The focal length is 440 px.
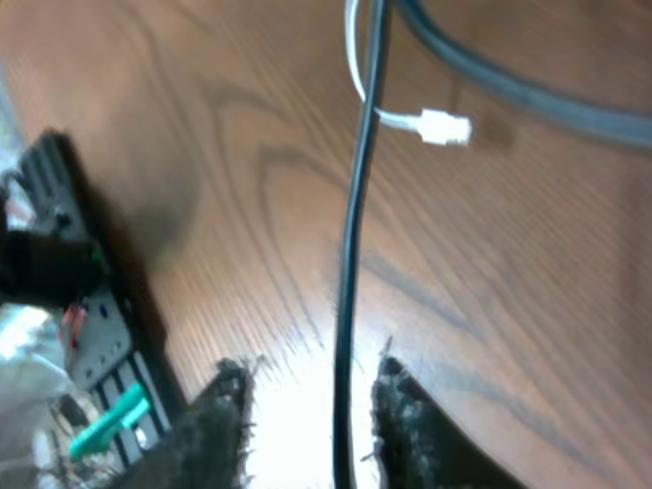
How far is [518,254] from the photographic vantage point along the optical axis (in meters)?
0.26

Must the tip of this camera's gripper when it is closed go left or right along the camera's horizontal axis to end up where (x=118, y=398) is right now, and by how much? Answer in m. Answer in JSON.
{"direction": "left", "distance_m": 0.157}

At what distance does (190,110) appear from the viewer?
412mm

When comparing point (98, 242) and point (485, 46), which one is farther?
point (98, 242)

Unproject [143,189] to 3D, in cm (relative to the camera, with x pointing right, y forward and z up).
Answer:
(-17.6, 41.4, 5.3)

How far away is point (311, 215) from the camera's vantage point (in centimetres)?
32.8

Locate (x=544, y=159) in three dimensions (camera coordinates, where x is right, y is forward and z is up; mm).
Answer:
(130, 270, 51)

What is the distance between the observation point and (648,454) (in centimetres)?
21.8

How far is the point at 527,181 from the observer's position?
27.1 cm

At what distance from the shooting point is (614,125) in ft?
0.85

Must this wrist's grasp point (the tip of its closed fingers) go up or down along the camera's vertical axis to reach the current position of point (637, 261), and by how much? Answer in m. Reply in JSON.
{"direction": "up", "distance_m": 0.025}

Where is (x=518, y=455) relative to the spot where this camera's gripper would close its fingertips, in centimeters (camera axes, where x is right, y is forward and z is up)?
(10.7, 14.4, -7.8)

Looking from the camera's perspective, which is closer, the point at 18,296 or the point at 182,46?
the point at 18,296

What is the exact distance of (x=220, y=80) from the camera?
40.5cm

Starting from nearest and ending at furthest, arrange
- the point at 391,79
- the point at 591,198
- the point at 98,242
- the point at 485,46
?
the point at 591,198 < the point at 485,46 < the point at 391,79 < the point at 98,242

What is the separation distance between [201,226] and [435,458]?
338 millimetres

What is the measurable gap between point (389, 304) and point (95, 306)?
24.7 centimetres

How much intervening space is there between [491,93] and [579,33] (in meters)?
0.06

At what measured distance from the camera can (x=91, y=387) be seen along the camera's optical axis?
1.122ft

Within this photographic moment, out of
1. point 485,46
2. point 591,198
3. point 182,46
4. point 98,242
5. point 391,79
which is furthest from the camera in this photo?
point 182,46

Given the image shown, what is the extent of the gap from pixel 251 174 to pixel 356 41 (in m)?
0.14

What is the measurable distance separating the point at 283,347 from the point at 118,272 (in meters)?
0.18

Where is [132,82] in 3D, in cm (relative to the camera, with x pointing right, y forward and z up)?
(-20.9, 46.2, 17.5)

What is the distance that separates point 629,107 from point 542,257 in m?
0.10

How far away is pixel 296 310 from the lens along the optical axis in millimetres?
314

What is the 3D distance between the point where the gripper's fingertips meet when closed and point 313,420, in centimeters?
21.1

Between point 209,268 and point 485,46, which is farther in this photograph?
point 209,268
